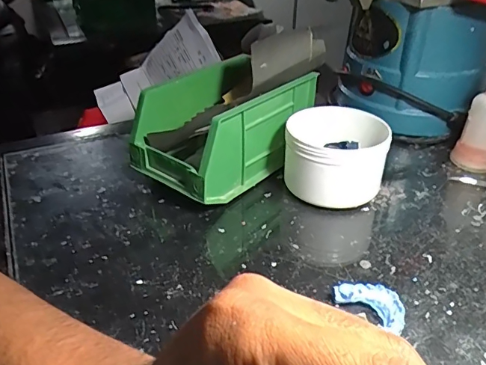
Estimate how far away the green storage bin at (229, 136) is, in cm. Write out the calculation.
Opposite edges: (137, 104), (314, 104)
Real span ≈ 17.6 cm
Span in the image = 314 − 137 = 177 px
Focal length ≈ 450 px
Depth = focal length × real span ÷ span in the image = 450 × 17.6 ÷ 177 = 44.7 cm
